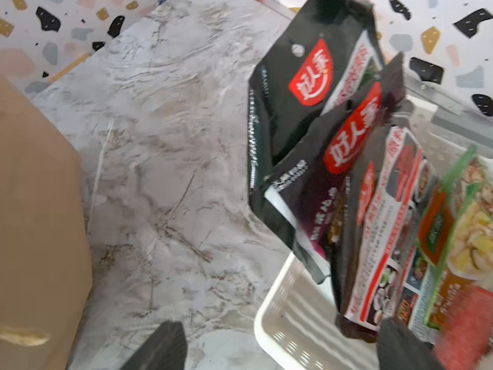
How much should the claw move across and up or down to aim at the white basket at (331, 362)? A rough figure will do. About 5 centimetres to the right and 22 centimetres down.
How far must the jaws travel forward to reach the level of the white basket at (331, 362)? A rough figure will do. That'd be 13 centimetres.
